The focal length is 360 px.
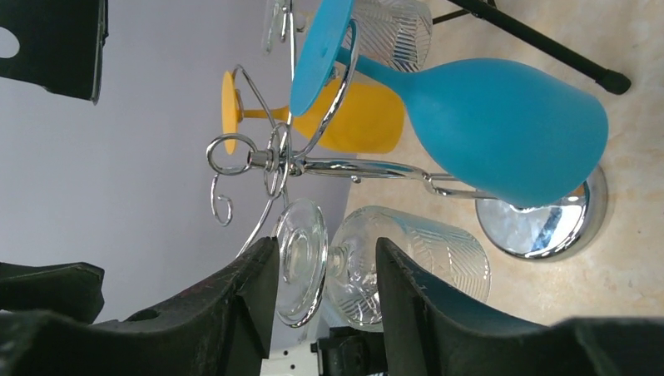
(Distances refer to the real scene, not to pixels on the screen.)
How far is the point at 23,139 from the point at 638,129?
0.81 m

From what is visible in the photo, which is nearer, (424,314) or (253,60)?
(424,314)

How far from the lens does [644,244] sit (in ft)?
1.06

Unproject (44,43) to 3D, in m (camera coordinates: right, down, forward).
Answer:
(-0.219, -0.110, 0.274)

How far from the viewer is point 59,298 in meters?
0.21

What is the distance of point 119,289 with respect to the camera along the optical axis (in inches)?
26.76

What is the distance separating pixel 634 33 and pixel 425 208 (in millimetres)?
325

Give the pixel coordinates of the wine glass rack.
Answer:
(314, 166)

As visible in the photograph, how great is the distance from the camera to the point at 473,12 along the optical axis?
0.34 m

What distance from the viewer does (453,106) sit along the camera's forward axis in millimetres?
192

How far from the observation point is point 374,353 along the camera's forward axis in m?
0.56

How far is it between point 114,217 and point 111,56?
27.5 centimetres

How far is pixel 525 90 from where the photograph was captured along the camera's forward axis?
0.19 m

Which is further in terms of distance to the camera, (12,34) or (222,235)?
(222,235)

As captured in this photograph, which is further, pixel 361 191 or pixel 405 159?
pixel 361 191

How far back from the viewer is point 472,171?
0.676ft

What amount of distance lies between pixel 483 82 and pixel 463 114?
0.02m

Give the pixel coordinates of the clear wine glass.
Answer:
(443, 253)

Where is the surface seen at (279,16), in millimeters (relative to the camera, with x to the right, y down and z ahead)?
(-35, -116, 244)
